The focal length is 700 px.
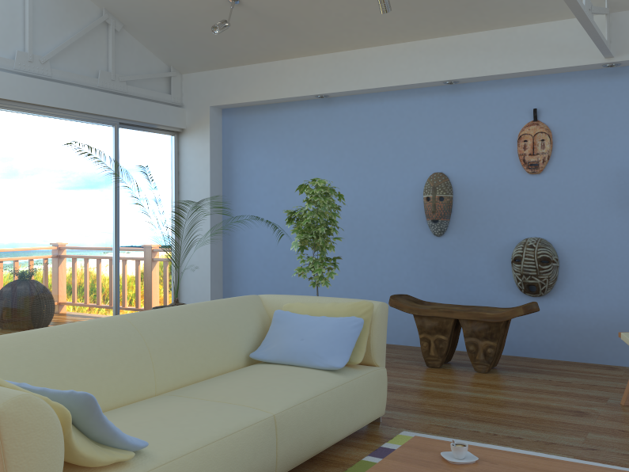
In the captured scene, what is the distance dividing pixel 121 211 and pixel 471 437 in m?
4.00

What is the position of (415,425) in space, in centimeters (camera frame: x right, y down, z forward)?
(53, 100, 375)

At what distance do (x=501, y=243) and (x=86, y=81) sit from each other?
371 cm

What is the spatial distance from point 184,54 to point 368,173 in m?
2.11

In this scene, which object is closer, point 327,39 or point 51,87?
point 51,87

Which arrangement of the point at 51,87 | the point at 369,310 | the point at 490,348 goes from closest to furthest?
the point at 369,310 < the point at 490,348 < the point at 51,87

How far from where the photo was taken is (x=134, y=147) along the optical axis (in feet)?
21.4

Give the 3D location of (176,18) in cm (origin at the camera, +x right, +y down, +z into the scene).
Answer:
(-120, -190, 603)

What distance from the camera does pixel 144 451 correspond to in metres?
2.24

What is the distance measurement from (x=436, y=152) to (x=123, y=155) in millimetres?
2826

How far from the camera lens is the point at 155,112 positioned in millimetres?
6580

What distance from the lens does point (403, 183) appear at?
6.06 meters

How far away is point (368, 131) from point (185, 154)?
1.93 metres

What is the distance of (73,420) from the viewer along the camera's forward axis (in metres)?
2.08

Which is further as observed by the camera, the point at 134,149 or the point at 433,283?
the point at 134,149

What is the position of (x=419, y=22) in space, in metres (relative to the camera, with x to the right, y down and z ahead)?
(0.83, -1.68, 5.51)

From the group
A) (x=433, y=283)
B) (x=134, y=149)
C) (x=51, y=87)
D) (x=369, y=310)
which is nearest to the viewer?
(x=369, y=310)

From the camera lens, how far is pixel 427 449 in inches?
107

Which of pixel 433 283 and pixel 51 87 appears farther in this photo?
pixel 433 283

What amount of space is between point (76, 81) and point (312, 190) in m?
2.34

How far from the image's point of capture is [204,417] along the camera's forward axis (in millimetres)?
2611

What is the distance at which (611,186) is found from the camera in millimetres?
5254

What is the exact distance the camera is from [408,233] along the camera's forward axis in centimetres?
605
